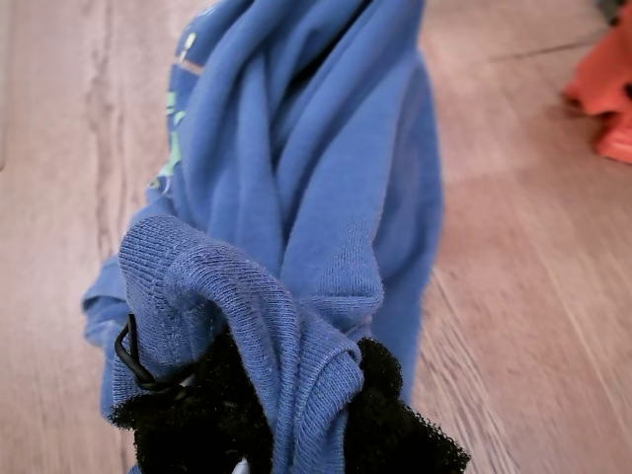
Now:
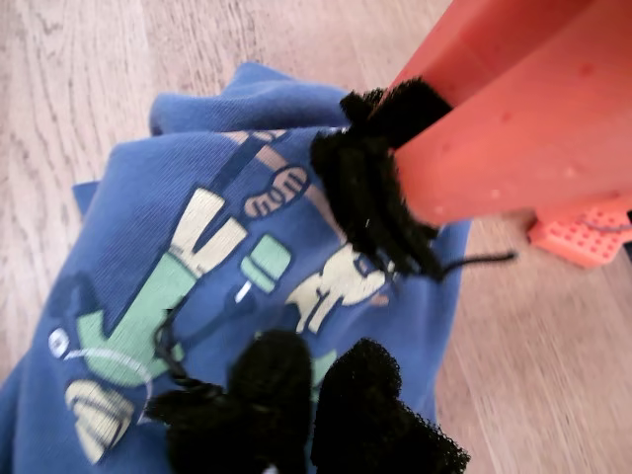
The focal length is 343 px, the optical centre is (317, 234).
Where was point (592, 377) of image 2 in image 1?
out of view
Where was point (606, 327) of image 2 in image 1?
out of view
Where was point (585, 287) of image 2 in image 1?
out of view
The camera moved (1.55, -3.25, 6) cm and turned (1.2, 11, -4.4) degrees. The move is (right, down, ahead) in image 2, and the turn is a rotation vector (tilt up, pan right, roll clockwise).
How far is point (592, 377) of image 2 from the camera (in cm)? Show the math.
Same point in image 1: out of view, so can't triangulate
Estimated depth ≈ 19.6 cm
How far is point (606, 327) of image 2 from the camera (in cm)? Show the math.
Same point in image 1: out of view, so can't triangulate
Estimated depth ≈ 21.1 cm
